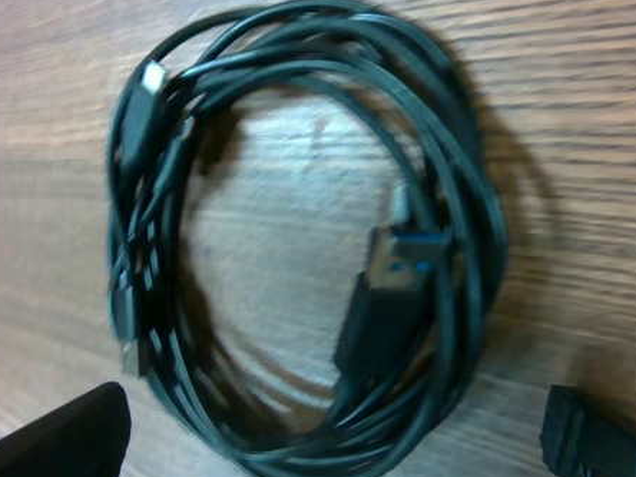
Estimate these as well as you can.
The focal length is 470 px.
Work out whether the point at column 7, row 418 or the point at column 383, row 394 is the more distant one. point at column 7, row 418
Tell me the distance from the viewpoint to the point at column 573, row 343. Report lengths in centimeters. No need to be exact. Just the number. 10
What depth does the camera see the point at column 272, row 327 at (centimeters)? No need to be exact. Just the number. 14
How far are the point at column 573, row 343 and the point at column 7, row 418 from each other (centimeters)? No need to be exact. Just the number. 27
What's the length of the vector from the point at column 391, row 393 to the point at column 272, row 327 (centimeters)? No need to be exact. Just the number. 5
